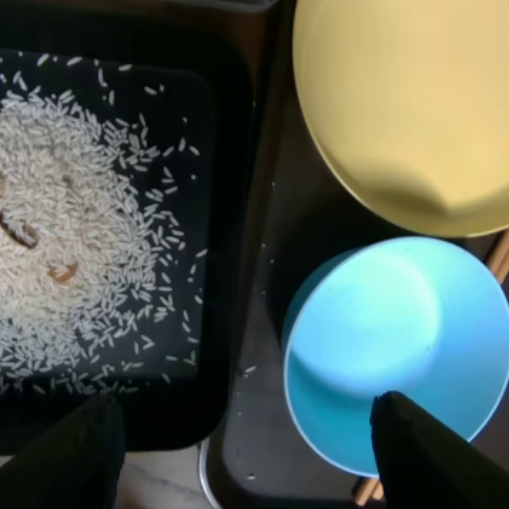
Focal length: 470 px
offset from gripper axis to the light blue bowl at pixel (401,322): 3.6 inches right, then 3.3 inches down
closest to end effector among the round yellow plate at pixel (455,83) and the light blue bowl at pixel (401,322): The light blue bowl
